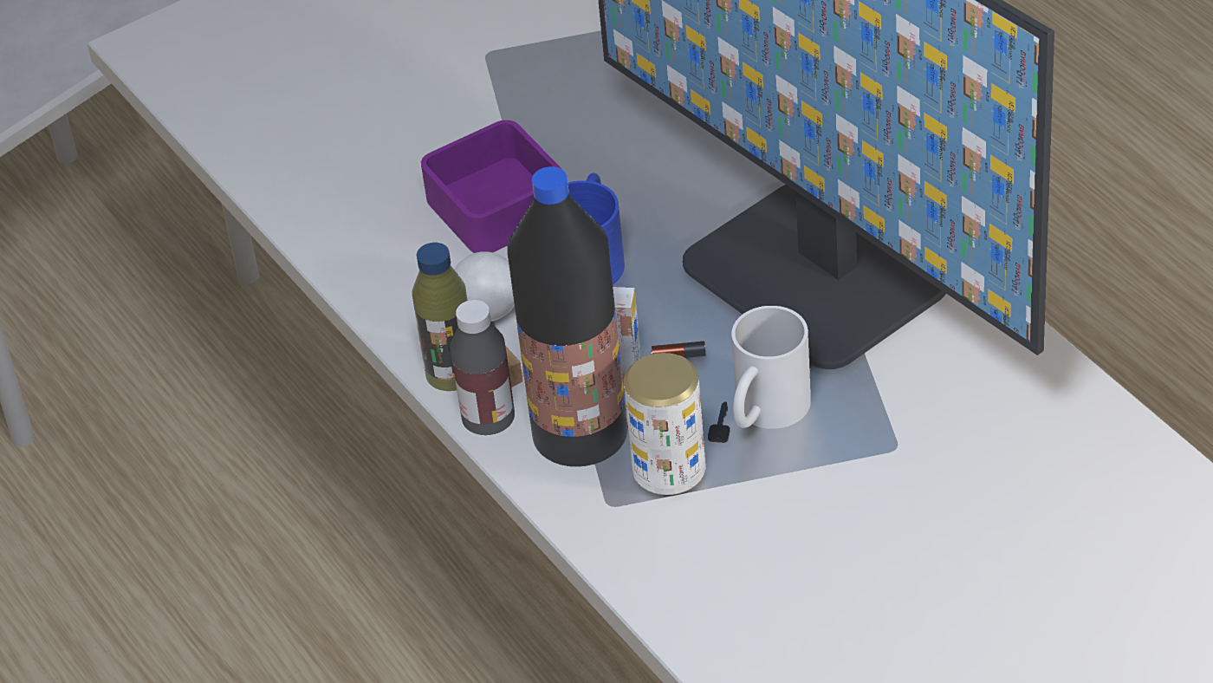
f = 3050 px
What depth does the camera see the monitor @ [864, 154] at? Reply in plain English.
Relative to the camera, the monitor @ [864, 154] sits at a depth of 273 centimetres.
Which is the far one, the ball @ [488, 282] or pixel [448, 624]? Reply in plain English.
As for the ball @ [488, 282] and pixel [448, 624], the farther away is pixel [448, 624].
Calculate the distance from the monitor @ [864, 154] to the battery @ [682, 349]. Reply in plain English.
The segment joining the monitor @ [864, 154] and the battery @ [682, 349] has a length of 26 centimetres.
